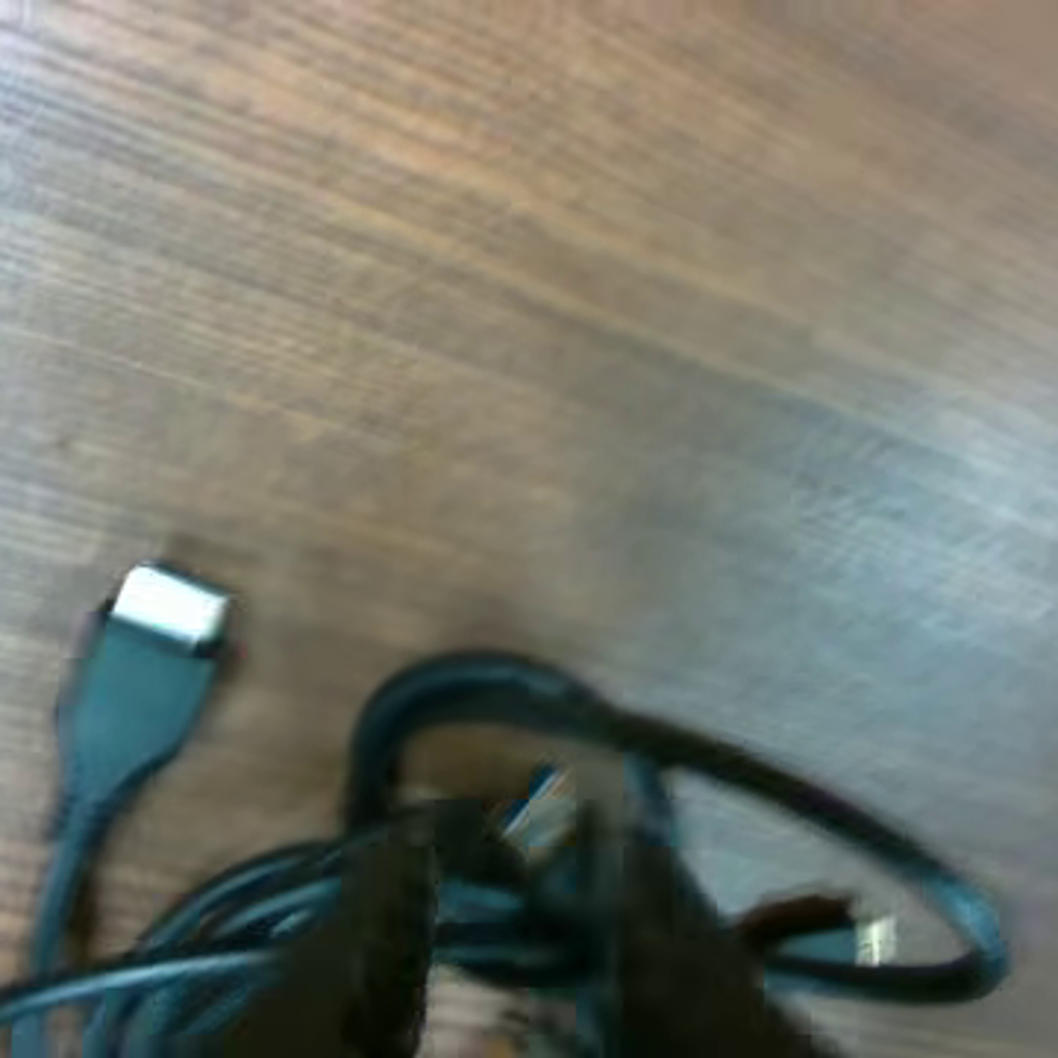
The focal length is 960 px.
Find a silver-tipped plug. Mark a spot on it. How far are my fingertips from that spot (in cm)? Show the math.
Where the fingertips would meet: at (521, 870), depth: about 9.5 cm
Silver-tipped plug: at (166, 618), depth: about 15.4 cm
Ahead = object depth - fingertip depth = 15.4 - 9.5 = 5.9 cm
Right of the fingertips: about -5.8 cm
Down from the fingertips: about -2.0 cm
Total distance = sqrt(ahead^2 + right^2 + down^2) = sqrt(5.9^2 + (-5.8)^2 + (-2.0)^2) = 8.5 cm
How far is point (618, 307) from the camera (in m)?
0.160
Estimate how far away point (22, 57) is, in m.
0.132
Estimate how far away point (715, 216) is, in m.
0.159
